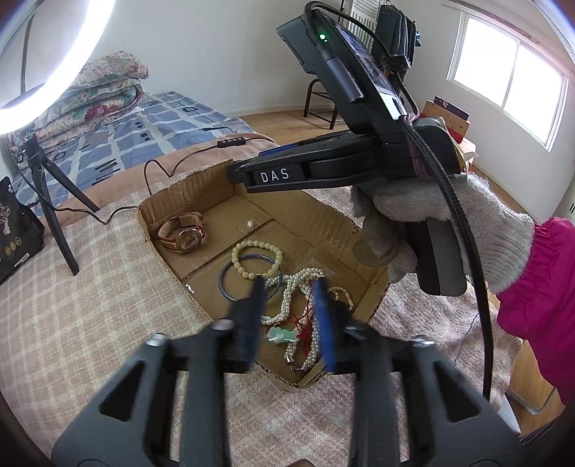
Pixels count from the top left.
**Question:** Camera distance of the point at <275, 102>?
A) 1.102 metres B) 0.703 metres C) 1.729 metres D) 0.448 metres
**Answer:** C

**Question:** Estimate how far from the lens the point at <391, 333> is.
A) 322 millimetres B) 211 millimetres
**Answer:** B

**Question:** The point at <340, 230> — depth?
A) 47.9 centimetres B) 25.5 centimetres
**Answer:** B

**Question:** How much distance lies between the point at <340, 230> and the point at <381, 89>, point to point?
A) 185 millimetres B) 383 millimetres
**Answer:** A

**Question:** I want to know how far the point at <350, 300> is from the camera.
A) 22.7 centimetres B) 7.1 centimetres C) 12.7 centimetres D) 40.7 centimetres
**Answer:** A

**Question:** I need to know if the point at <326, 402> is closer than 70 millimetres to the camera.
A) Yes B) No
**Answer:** B

